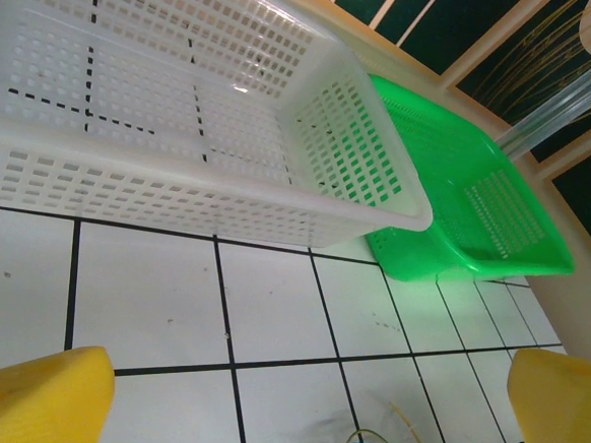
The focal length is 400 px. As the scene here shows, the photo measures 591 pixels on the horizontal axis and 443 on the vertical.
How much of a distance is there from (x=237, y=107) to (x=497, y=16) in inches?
16.01

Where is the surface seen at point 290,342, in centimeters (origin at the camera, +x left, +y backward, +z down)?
(0.3, -31.1, 9.4)

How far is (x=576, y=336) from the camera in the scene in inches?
26.26

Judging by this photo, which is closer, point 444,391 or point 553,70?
point 444,391

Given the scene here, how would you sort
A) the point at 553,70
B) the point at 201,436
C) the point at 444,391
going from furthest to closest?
1. the point at 553,70
2. the point at 444,391
3. the point at 201,436

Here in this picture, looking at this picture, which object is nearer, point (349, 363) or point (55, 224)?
point (55, 224)

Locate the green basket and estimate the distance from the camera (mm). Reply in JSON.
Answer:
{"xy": [438, 262], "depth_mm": 378}

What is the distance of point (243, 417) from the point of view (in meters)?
0.256

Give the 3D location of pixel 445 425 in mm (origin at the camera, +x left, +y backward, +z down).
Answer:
(-137, -362, 187)

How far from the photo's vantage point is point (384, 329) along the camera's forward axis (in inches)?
15.17

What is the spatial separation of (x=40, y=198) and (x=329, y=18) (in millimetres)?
415

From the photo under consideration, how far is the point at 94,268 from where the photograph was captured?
0.826 ft

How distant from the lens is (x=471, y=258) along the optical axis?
358 millimetres

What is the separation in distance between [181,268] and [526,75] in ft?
2.196

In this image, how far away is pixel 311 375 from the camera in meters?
0.305

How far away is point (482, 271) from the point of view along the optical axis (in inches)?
14.28

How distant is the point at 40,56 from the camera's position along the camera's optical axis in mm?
311

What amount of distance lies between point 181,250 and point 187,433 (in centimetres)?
12.3

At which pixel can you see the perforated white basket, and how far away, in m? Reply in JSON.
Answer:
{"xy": [133, 189], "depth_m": 0.223}
